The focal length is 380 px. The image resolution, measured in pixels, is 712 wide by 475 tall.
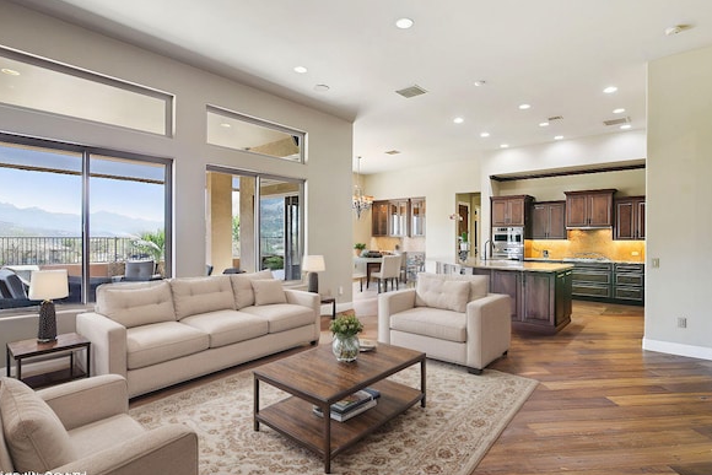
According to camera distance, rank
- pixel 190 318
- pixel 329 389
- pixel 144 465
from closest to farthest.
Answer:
pixel 144 465
pixel 329 389
pixel 190 318

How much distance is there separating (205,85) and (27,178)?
2191mm

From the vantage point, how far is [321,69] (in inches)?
190

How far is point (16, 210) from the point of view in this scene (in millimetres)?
3811

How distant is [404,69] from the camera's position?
476cm

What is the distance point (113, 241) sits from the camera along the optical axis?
444cm

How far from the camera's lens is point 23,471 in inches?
46.3

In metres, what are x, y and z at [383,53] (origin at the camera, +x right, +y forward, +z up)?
(0.32, 4.35, 2.12)

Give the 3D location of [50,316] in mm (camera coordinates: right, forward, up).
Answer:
(-2542, 3217, -656)

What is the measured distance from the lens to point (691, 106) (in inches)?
162

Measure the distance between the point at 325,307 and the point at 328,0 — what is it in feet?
14.9

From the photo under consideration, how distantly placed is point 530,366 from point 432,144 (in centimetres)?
587

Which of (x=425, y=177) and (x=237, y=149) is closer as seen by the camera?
(x=237, y=149)

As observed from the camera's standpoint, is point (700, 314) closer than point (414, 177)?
Yes

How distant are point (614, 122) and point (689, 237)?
3.48 meters

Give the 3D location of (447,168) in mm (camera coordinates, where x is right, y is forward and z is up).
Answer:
(2653, 10805, 1984)

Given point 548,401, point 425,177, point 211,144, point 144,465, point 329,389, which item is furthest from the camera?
point 425,177

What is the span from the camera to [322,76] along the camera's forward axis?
5.05 m

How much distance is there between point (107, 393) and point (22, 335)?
2.58m

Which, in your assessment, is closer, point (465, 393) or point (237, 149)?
point (465, 393)

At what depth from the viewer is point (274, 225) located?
6.13 m

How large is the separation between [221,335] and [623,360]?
167 inches

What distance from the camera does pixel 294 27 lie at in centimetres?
386
